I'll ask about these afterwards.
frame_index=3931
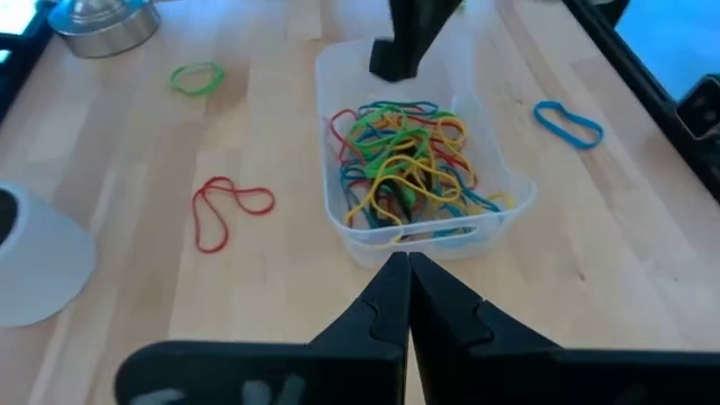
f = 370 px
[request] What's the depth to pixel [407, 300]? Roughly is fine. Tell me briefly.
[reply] 0.07 m or so.
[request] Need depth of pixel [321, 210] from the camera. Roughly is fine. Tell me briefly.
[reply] Estimated at 0.33 m.
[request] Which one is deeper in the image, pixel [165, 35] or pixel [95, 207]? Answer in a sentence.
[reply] It would be pixel [165, 35].
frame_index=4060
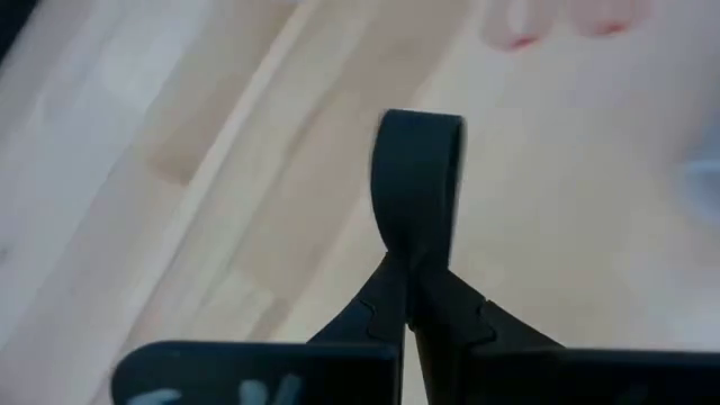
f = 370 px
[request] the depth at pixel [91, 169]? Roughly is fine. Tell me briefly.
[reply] Looks like 0.22 m.
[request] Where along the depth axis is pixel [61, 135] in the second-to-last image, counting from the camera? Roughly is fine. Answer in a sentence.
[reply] Its depth is about 0.40 m.
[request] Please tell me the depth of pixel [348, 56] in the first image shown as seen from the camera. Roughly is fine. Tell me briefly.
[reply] 0.45 m, roughly.
